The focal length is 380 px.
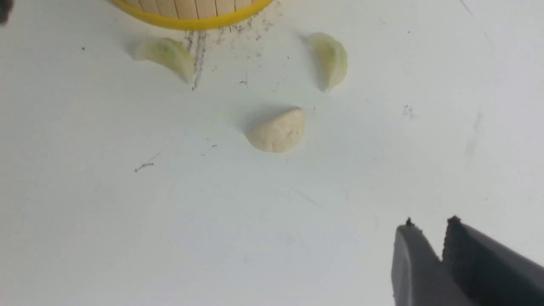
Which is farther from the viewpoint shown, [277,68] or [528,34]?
[528,34]

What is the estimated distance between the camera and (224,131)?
357 millimetres

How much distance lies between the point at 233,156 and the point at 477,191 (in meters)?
0.223

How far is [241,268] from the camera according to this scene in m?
0.316

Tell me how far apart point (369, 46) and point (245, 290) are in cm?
26.9

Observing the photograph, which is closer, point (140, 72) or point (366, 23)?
point (140, 72)

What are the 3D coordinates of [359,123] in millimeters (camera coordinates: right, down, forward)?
(76, -36, 369)

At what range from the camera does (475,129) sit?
1.224 ft

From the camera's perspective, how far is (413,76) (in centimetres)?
39.1

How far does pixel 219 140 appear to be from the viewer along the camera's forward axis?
1.161ft

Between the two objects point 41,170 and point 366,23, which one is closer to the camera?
point 41,170

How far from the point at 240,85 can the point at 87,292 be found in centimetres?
22.1

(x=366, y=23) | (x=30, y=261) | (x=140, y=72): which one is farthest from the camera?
(x=366, y=23)

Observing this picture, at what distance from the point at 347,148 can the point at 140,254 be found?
0.201 m

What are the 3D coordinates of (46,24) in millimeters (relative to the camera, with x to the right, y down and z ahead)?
(-233, -135, 385)

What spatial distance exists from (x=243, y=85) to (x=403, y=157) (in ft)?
0.546

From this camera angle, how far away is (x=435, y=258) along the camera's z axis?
0.090 meters

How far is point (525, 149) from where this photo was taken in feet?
1.209

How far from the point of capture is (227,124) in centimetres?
36.0

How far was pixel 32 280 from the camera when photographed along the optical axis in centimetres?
30.4

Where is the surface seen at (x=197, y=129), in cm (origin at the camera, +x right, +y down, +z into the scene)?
(-7.6, -2.8, 35.6)

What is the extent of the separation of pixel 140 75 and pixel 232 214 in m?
0.164

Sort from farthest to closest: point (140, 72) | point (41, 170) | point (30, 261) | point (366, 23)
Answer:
point (366, 23) > point (140, 72) > point (41, 170) > point (30, 261)
